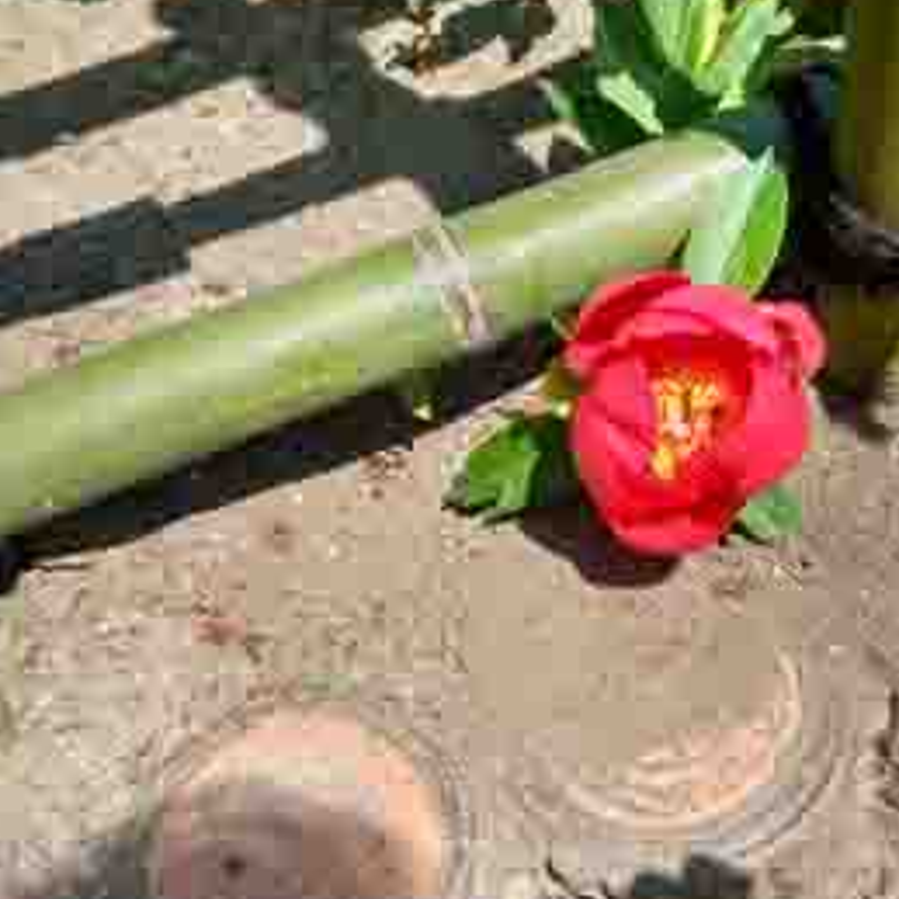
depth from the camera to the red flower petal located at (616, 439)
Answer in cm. Estimated at 91.8 cm.
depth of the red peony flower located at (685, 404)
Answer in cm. Estimated at 92.7 cm.
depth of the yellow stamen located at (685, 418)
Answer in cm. Estimated at 92.8 cm.
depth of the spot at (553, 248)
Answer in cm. Estimated at 95.1 cm.
